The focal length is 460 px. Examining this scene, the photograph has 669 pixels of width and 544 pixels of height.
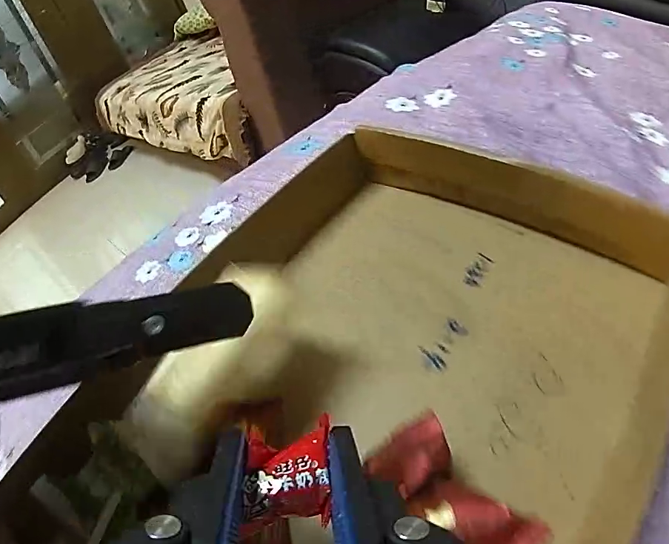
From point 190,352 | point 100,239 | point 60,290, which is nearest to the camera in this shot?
point 190,352

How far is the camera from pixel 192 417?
185mm

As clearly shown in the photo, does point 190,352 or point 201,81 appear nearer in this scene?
point 190,352

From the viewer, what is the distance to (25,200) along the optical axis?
2416 millimetres

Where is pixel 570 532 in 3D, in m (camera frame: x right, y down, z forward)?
(0.086, 0.086, 0.125)

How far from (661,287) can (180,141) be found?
1906 mm

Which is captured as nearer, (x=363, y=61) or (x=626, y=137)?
(x=626, y=137)

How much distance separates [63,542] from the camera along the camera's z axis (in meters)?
0.154

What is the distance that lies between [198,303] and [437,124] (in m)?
0.243

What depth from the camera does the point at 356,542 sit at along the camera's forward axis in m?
0.069

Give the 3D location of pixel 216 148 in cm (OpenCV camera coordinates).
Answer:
(-42.7, -46.8, 162.4)

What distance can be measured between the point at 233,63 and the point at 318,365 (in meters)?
1.287

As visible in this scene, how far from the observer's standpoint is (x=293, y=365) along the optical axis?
201 millimetres

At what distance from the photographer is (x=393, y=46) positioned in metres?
1.138

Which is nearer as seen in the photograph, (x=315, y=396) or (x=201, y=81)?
(x=315, y=396)

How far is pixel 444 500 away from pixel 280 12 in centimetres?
128.3

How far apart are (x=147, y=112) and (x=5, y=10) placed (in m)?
1.370

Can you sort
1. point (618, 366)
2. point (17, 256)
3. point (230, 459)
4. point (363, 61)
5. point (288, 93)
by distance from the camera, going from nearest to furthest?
1. point (230, 459)
2. point (618, 366)
3. point (363, 61)
4. point (288, 93)
5. point (17, 256)

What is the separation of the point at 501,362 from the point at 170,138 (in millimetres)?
1970

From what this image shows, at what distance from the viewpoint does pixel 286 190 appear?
24.4 centimetres

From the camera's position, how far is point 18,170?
2318 millimetres

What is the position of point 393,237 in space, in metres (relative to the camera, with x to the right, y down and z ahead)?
(0.032, -0.019, 0.245)

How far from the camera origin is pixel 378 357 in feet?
0.638
